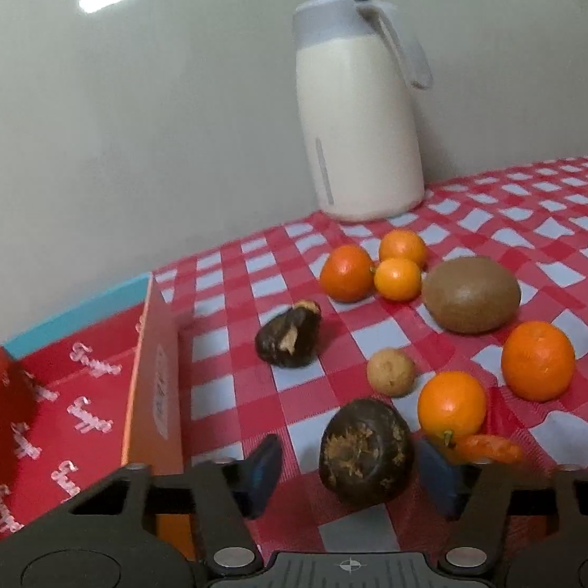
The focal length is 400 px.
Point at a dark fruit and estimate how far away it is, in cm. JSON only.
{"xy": [367, 453], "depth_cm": 15.0}
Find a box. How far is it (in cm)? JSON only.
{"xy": [75, 398], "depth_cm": 25.8}
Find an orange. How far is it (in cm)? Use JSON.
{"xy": [537, 358], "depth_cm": 17.0}
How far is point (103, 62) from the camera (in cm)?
32.8
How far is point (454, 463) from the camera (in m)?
0.10
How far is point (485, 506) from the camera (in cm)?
7.7
